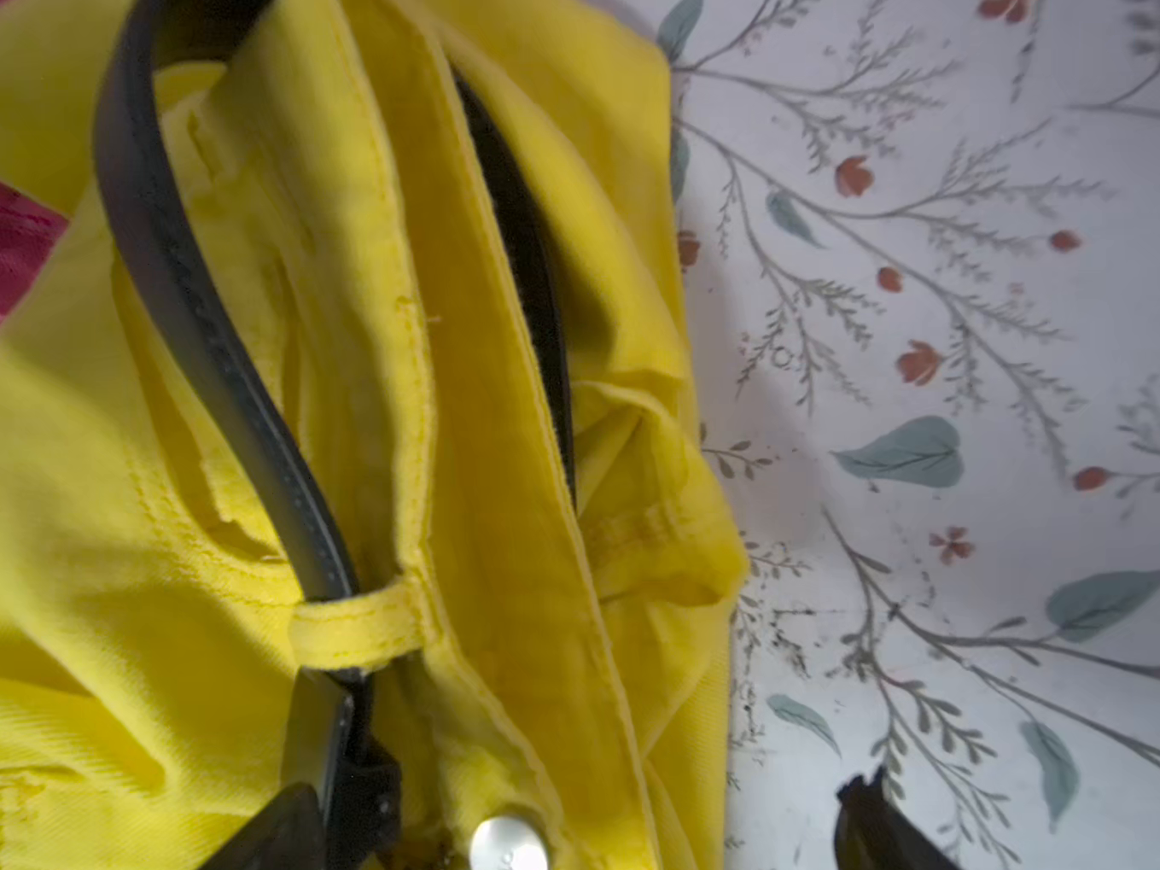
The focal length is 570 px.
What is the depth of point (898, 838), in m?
0.08
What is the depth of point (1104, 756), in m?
0.16
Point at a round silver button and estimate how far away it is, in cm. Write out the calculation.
Pixel: (509, 858)
Edges: (469, 859), (549, 859)
Apparent size = 549 − 469 = 80 px
Real size ≈ 1.6 cm
Distance = focal length × real size / apparent size = 570 × 1.6 / 80 = 11.4 cm
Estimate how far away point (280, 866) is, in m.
0.08
